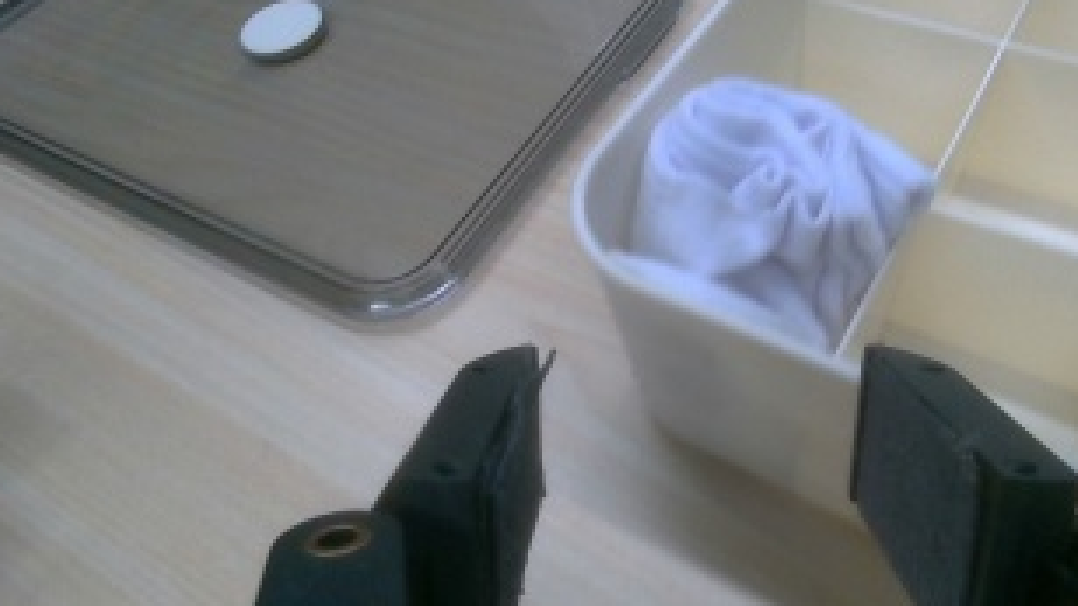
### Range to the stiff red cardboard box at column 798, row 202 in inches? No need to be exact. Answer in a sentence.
I can't find the stiff red cardboard box in this picture.

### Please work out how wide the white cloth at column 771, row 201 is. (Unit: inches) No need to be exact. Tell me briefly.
The white cloth at column 771, row 201: about 2 inches.

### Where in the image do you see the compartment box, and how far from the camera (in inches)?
column 684, row 369, 7 inches

